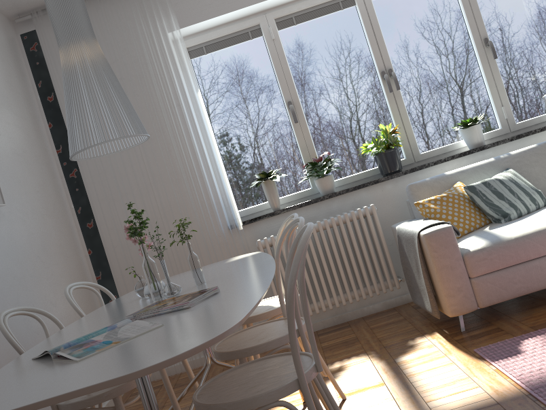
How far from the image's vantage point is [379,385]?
9.76 feet

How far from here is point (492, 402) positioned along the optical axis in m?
2.41

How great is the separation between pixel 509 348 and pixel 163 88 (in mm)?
2876

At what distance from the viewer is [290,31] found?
15.5 ft

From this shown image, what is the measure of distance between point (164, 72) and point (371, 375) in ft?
8.54

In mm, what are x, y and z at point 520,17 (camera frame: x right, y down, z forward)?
(1907, -1446, 4721)

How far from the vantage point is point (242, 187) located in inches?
187

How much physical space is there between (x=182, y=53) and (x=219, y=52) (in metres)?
0.41

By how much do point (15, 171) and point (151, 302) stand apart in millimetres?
1789

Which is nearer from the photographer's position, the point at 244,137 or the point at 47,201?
the point at 47,201

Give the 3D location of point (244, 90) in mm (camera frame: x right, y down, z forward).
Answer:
(-223, -898, 4730)

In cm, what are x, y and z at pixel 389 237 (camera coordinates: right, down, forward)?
(86, 24, 448)

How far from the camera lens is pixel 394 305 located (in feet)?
14.7

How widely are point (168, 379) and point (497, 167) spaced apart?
2.59 metres

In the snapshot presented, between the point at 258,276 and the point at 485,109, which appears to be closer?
the point at 258,276

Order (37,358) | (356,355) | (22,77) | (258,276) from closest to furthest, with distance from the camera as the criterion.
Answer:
(37,358) < (258,276) < (356,355) < (22,77)

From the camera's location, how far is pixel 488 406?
239 centimetres

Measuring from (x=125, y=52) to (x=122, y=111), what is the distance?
252 cm

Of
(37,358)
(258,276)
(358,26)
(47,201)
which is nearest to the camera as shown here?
(37,358)

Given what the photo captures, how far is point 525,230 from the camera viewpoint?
3.38 metres

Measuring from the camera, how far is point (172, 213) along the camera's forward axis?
443cm

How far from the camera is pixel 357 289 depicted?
170 inches

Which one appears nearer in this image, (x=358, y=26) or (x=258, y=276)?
(x=258, y=276)
